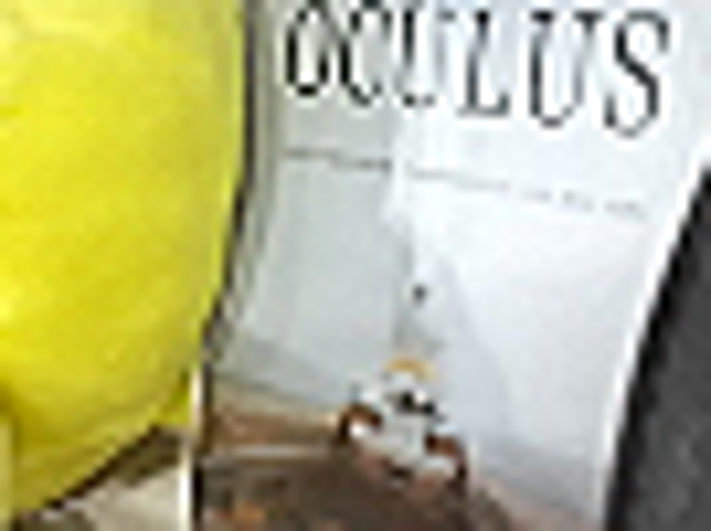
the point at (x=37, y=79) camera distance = 23.2 cm
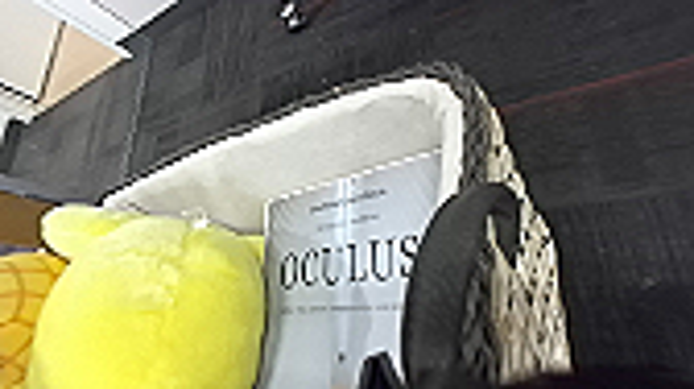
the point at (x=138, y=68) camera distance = 199.1 cm
